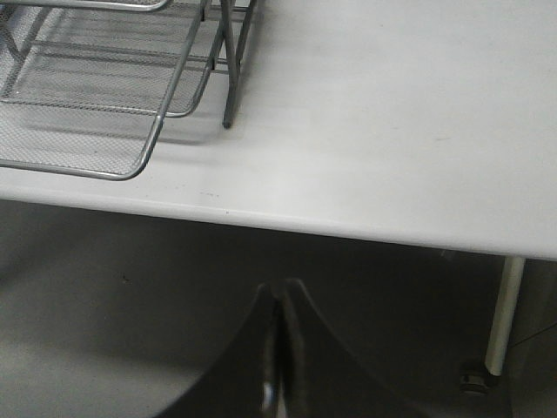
<question>What is the distance between the camera and the surface at (259, 336)?
(A) 8 centimeters
(B) 15 centimeters
(C) 5 centimeters
(D) 3 centimeters</question>
<answer>(A) 8 centimeters</answer>
<question>What's the distance to the surface at (143, 93) from the camera position?
(A) 100 centimeters
(B) 53 centimeters</question>
<answer>(B) 53 centimeters</answer>
<question>From the camera, how far is the surface at (455, 285)?
(A) 241 centimeters
(B) 349 centimeters
(C) 166 centimeters
(D) 114 centimeters</question>
<answer>(D) 114 centimeters</answer>
<question>If you stretched a string from the surface at (177, 184) straight to the surface at (115, 398), how long would it be?
(A) 85 centimeters
(B) 167 centimeters</question>
<answer>(A) 85 centimeters</answer>
<question>Range to the surface at (442, 369)?
(A) 105 centimeters
(B) 245 centimeters
(C) 160 centimeters
(D) 375 centimeters</question>
<answer>(A) 105 centimeters</answer>
